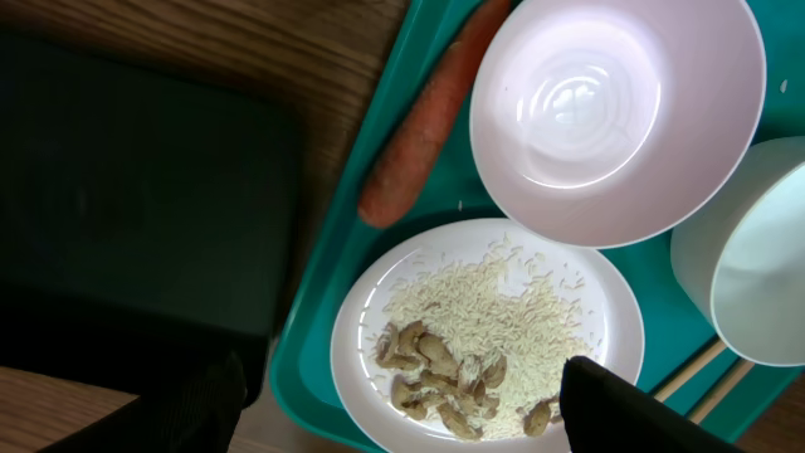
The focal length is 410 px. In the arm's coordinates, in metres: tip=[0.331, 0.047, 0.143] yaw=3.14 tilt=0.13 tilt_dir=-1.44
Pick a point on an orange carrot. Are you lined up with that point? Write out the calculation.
Orange carrot: at (395, 183)
Where the gripper would land: (406, 216)
Error right in the picture: about -0.006 m
Error up in the picture: about 0.018 m
Picture right, in the arm's axes = (cos(yaw), sin(yaw)) = (cos(3.14), sin(3.14)) = (-1.000, 0.002)
Picture up, in the arm's axes = (-sin(yaw), cos(yaw)) = (-0.002, -1.000)
Move = error right * picture right + error up * picture up = -0.006 * (-1.000, 0.002) + 0.018 * (-0.002, -1.000) = (0.006, -0.018) m
Target = tip + move = (0.331, 0.047) + (0.006, -0.018) = (0.337, 0.029) m
Length of the move = sqrt(0.006^2 + (-0.018)^2) = 0.019 m
Lined up (within 0.02 m)? 0.019 < 0.02, so yes
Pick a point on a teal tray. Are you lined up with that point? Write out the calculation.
Teal tray: at (681, 332)
Where the gripper would land: (406, 216)
Error right in the picture: about 0.175 m
Error up in the picture: about -0.083 m
Picture right, in the arm's axes = (cos(yaw), sin(yaw)) = (cos(3.14), sin(3.14)) = (-1.000, 0.002)
Picture up, in the arm's axes = (-sin(yaw), cos(yaw)) = (-0.002, -1.000)
Move = error right * picture right + error up * picture up = 0.175 * (-1.000, 0.002) + (-0.083) * (-0.002, -1.000) = (-0.175, 0.083) m
Target = tip + move = (0.331, 0.047) + (-0.175, 0.083) = (0.156, 0.130) m
Length of the move = sqrt((-0.175)^2 + 0.083^2) = 0.194 m
Lined up (within 0.02 m)? 0.194 >= 0.02, so no
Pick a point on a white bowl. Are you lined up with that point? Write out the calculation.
White bowl: at (619, 92)
Where the gripper would land: (406, 216)
Error right in the picture: about 0.108 m
Error up in the picture: about 0.062 m
Picture right, in the arm's axes = (cos(yaw), sin(yaw)) = (cos(3.14), sin(3.14)) = (-1.000, 0.002)
Picture up, in the arm's axes = (-sin(yaw), cos(yaw)) = (-0.002, -1.000)
Move = error right * picture right + error up * picture up = 0.108 * (-1.000, 0.002) + 0.062 * (-0.002, -1.000) = (-0.108, -0.062) m
Target = tip + move = (0.331, 0.047) + (-0.108, -0.062) = (0.223, -0.015) m
Length of the move = sqrt((-0.108)^2 + (-0.062)^2) = 0.125 m
Lined up (within 0.02 m)? 0.125 >= 0.02, so no
